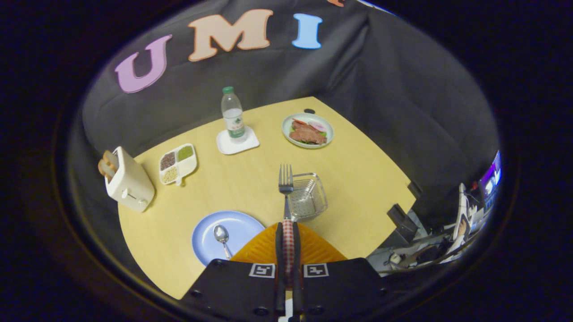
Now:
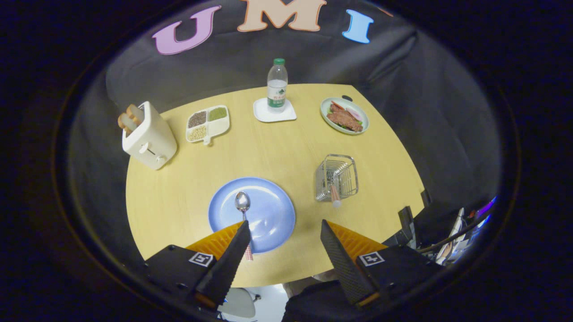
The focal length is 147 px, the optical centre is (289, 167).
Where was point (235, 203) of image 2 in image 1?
[214, 236]
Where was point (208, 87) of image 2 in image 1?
[175, 125]
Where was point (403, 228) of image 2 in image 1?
[398, 226]
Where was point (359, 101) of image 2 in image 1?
[322, 111]
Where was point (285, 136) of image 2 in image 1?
[250, 163]
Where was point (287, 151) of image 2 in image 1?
[254, 179]
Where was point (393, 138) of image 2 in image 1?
[363, 141]
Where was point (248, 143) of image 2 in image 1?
[217, 177]
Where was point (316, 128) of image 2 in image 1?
[280, 149]
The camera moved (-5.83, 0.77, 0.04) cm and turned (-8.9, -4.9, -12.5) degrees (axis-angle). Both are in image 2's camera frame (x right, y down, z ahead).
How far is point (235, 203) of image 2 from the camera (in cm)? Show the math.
Match in image 1: (214, 236)
Lens distortion: too large to triangulate
Estimated depth ≈ 33.0 cm
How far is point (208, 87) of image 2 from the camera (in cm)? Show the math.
Match in image 1: (175, 125)
Lens distortion: too large to triangulate
Estimated depth ≈ 52.7 cm
